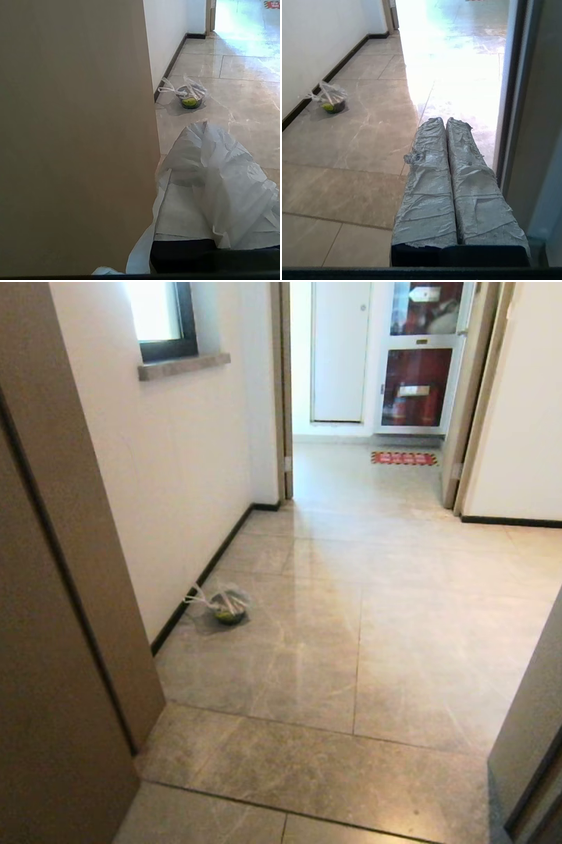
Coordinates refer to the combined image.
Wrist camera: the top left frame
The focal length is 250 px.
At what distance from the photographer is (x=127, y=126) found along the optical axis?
612 mm

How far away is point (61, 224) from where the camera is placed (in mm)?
392

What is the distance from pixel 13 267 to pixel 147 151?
507mm

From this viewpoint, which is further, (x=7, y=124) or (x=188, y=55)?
(x=188, y=55)

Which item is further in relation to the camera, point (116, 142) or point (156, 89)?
point (156, 89)

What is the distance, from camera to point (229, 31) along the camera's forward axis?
2382 millimetres

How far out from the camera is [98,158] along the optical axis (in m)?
0.484

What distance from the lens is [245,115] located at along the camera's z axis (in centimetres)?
133.1

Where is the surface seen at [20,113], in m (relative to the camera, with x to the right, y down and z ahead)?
(-0.129, -0.029, 0.300)

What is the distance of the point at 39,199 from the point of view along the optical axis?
0.343m

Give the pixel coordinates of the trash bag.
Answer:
[224, 194]

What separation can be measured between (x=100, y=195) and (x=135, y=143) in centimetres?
20.2

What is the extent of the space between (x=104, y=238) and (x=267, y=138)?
96.0 centimetres

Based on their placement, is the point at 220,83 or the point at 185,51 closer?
the point at 220,83

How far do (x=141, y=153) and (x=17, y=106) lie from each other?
1.510 feet

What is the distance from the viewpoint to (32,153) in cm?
32.4

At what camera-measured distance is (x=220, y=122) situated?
131.4cm

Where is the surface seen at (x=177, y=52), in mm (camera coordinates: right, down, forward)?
(302, -703, 2030)
